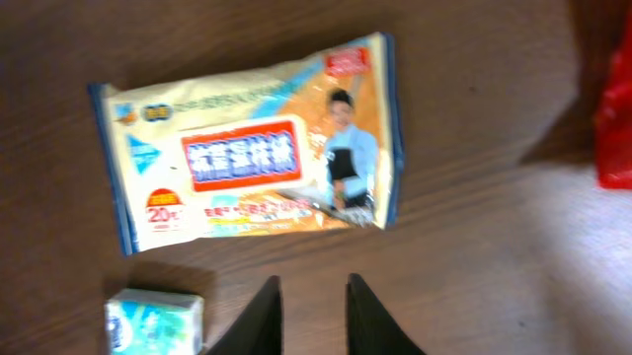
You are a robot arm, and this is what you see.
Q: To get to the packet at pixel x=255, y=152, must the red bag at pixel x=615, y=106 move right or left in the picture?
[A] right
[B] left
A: B
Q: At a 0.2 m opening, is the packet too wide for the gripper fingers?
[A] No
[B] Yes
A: A
